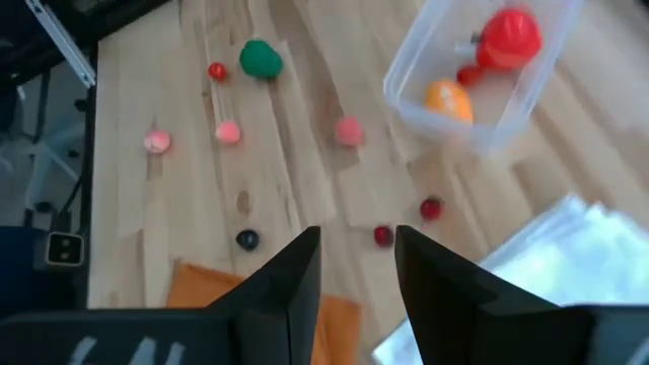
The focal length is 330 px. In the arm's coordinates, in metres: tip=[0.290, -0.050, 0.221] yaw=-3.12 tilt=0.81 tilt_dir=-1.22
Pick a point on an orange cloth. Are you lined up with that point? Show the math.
Orange cloth: at (199, 283)
Spot straight below the gripper: (422, 291)
Gap right in the image ≈ -0.251 m
Gap up in the image ≈ 0.015 m
Image right, in the arm's axes = (cos(yaw), sin(yaw)) = (cos(-3.12), sin(-3.12)) = (-1.000, -0.022)
Image up, in the arm's axes = (-sin(yaw), cos(yaw)) = (0.022, -1.000)
Move = gap right × image right + gap up × image up = -0.251 × (-1.000, -0.022) + 0.015 × (0.022, -1.000) = (0.251, -0.009) m
Target = tip + move = (0.290, -0.050) + (0.251, -0.009) = (0.541, -0.059) m
Distance to move = √(0.251² + (-0.009)²) = 0.251 m
Lined up (within 0.02 m)? 0.251 ≥ 0.02, so no
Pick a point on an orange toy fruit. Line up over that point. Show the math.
Orange toy fruit: at (447, 96)
Spot straight below the gripper: (422, 291)
Gap right in the image ≈ 0.047 m
Gap up in the image ≈ 0.179 m
Image right, in the arm's axes = (cos(yaw), sin(yaw)) = (cos(-3.12), sin(-3.12)) = (-1.000, -0.022)
Image up, in the arm's axes = (-sin(yaw), cos(yaw)) = (0.022, -1.000)
Move = gap right × image right + gap up × image up = 0.047 × (-1.000, -0.022) + 0.179 × (0.022, -1.000) = (-0.043, -0.180) m
Target = tip + move = (0.290, -0.050) + (-0.043, -0.180) = (0.247, -0.230) m
Distance to move = √((-0.043)² + (-0.180)²) = 0.185 m
Lined up before the move (within 0.02 m)? 0.185 ≥ 0.02, so no
